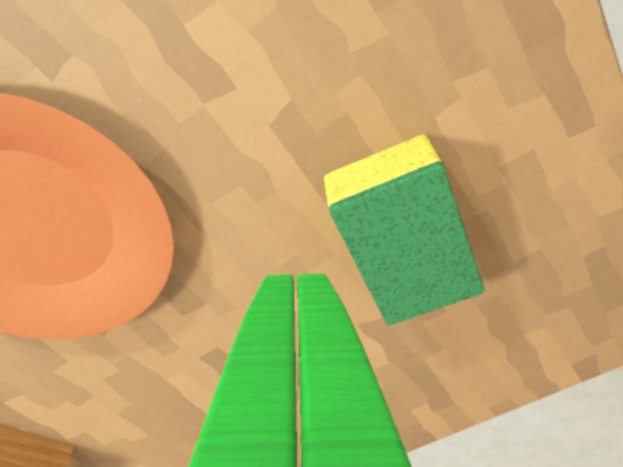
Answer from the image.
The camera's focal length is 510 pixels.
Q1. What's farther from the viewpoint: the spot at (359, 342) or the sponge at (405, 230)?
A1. sponge at (405, 230)

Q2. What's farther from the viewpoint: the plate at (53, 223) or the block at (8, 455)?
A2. block

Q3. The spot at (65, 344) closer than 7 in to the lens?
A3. Nope.

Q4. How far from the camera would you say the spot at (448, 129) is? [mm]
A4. 272

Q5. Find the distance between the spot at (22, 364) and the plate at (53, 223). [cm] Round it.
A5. 13

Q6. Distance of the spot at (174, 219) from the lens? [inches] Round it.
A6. 12

